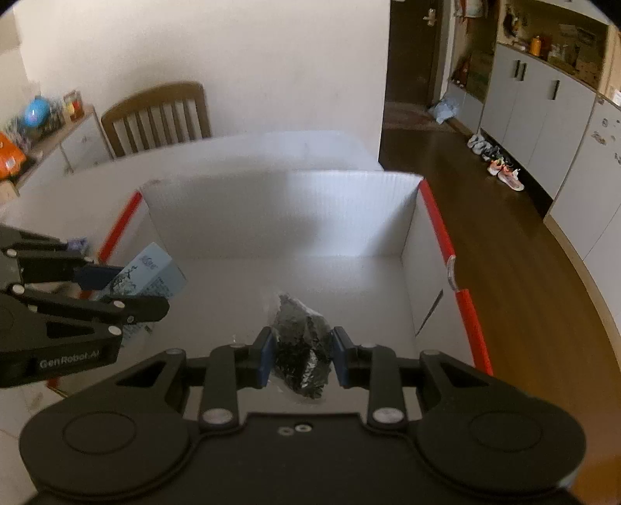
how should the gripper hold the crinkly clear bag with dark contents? Close the jaws slowly and grip it gently but firmly around the middle so the thin plastic doesn't tear or slip.
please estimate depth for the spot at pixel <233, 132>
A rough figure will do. Roughly 1.02 meters
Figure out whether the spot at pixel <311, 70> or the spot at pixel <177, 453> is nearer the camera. The spot at pixel <177, 453>
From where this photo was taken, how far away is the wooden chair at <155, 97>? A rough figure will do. Roughly 0.79 meters
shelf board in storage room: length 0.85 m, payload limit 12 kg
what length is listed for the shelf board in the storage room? The shelf board is listed as 0.85 m long.
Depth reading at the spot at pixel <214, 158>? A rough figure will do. Roughly 0.41 meters
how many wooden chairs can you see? Just one.
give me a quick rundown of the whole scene A black gripper is working over an open white box with red edging on a light table, with a clear bag of dark stuff between its jaws and a second gripper at the left by a light blue carton. Behind the table are a slatted wooden chair and a cluttered white cabinet. On the right, a dark wood floor runs past white cupboards and some shoes toward a dark door.
